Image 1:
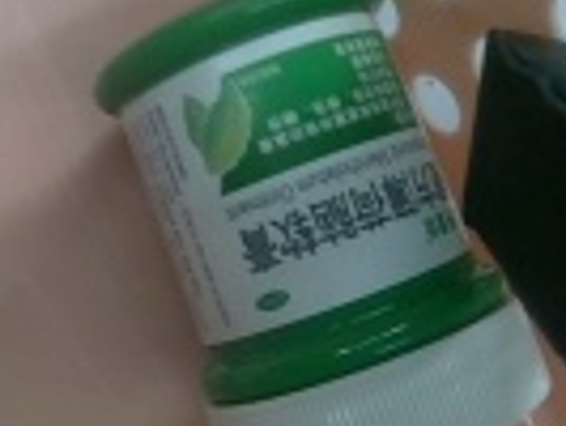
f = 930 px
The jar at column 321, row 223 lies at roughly 10.3 centimeters from the camera.
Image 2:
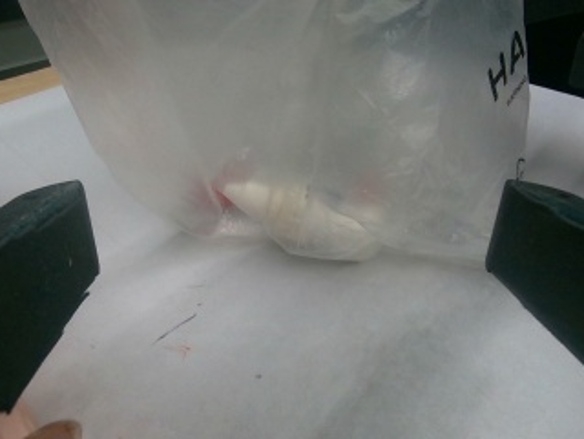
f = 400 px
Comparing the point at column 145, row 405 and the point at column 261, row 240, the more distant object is the point at column 261, row 240.
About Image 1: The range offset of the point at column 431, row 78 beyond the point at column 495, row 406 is 2.1 centimeters.
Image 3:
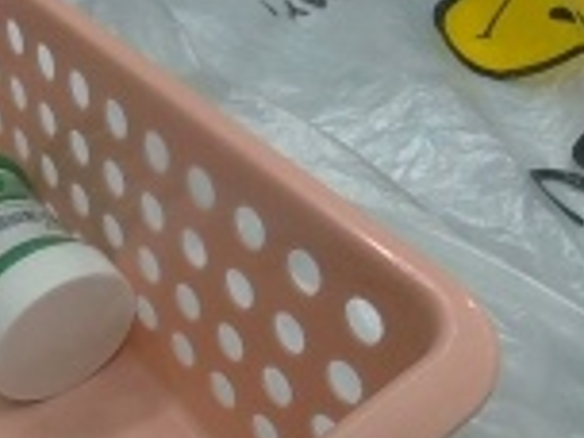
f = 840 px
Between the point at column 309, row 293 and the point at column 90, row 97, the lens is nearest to the point at column 309, row 293.
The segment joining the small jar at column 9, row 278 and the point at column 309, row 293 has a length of 7.3 centimeters.
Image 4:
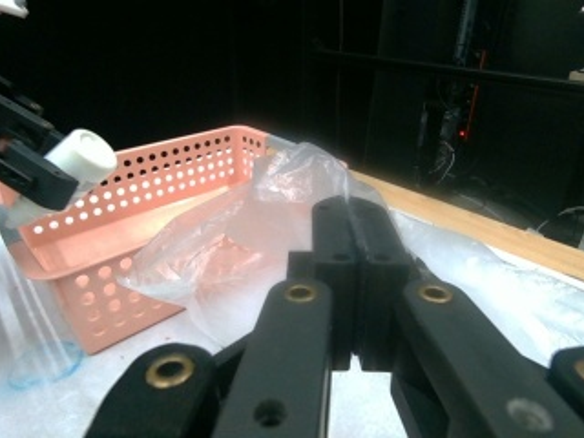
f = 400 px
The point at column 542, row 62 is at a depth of 162.5 centimeters.
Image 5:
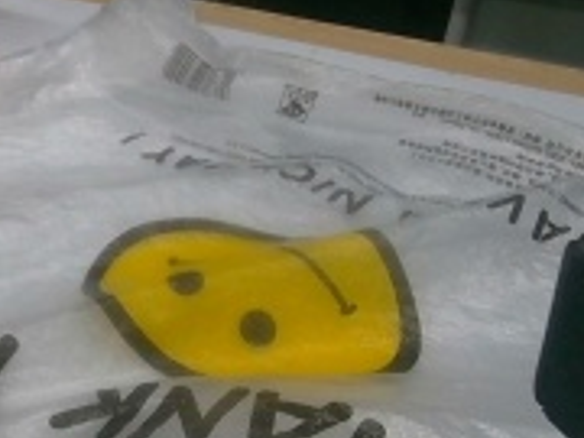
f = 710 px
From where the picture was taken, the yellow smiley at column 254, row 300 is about 23.7 centimeters away.
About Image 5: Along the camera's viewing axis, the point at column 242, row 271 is 25.0 centimeters out.
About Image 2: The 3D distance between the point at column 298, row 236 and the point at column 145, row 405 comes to 10.3 centimeters.
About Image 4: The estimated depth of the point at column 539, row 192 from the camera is 165.0 centimeters.
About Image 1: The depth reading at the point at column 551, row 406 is 14.6 centimeters.
